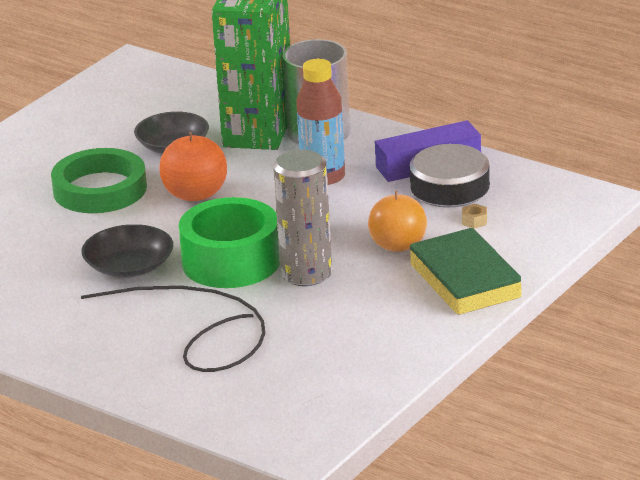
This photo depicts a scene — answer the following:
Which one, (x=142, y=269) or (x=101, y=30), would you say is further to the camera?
(x=101, y=30)

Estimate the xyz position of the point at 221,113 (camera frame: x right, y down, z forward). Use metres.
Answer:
(-0.109, -0.140, 2.912)

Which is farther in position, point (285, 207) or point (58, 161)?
point (58, 161)

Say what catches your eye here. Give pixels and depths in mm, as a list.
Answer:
- sponge (465, 271): 2635 mm
- block (413, 143): 2853 mm

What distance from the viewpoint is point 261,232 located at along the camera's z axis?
2676 mm

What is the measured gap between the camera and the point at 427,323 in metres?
2.60

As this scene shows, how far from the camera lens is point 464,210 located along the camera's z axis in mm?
2762

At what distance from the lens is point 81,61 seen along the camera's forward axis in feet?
15.37

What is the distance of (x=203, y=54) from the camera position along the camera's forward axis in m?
4.68

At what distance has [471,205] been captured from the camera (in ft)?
9.09

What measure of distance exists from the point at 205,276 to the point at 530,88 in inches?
75.39

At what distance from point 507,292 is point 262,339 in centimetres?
25.0

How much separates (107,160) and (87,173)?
0.03m

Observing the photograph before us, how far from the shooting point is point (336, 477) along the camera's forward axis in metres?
2.41

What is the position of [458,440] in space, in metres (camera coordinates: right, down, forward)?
(0.191, 0.276, 3.627)

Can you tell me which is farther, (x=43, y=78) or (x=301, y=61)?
(x=43, y=78)

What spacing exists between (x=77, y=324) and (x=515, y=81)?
2019 mm

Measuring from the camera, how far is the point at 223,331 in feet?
8.56
